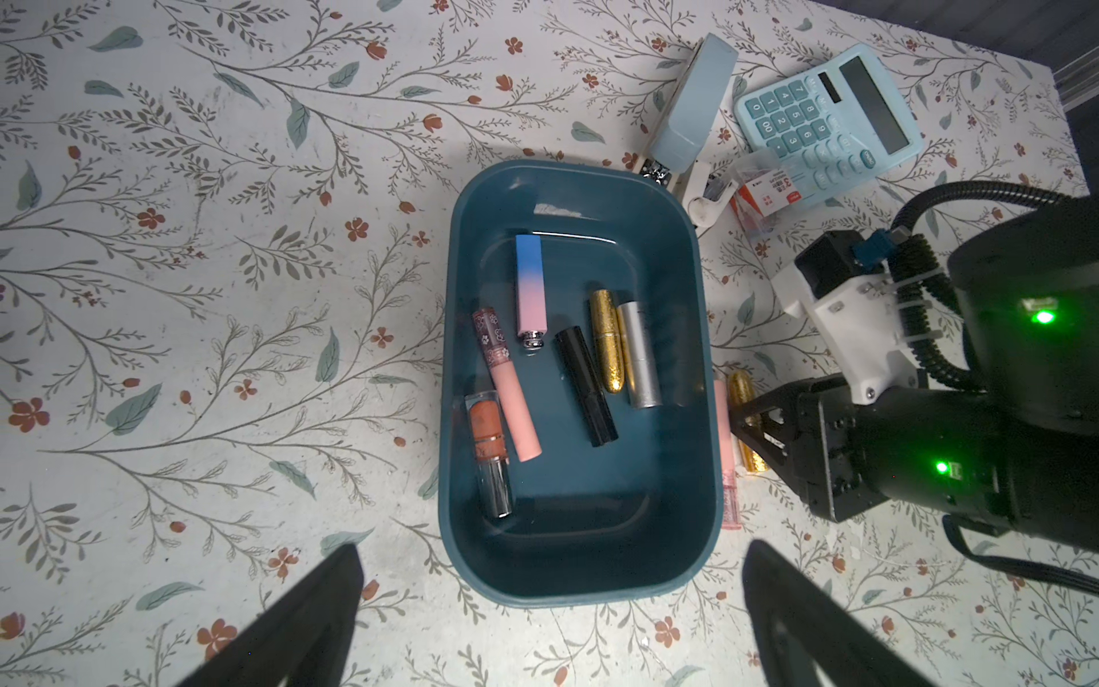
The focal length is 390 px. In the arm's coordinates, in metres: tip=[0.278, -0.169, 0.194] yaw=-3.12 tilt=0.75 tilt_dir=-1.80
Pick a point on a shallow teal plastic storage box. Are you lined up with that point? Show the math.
Shallow teal plastic storage box: pixel (608, 533)
Where the gripper would land if it went straight down: (494, 493)
Gap right in the picture ≈ 0.081 m
Gap up in the picture ≈ -0.028 m
Picture right, in the arm's axes = (cos(yaw), sin(yaw)) = (cos(-3.12), sin(-3.12)) = (-1.000, -0.022)
Picture up, in the arm's axes = (-sin(yaw), cos(yaw)) = (0.022, -1.000)
Move = gap right · picture right + gap up · picture up = 0.081 · (-1.000, -0.022) + (-0.028) · (0.022, -1.000) = (-0.082, 0.026) m
Target = tip + move = (0.278, -0.169) + (-0.082, 0.026) = (0.196, -0.143) m
Distance to move = √((-0.082)² + 0.026²) = 0.086 m
Lined up (within 0.02 m)? 0.086 ≥ 0.02, so no
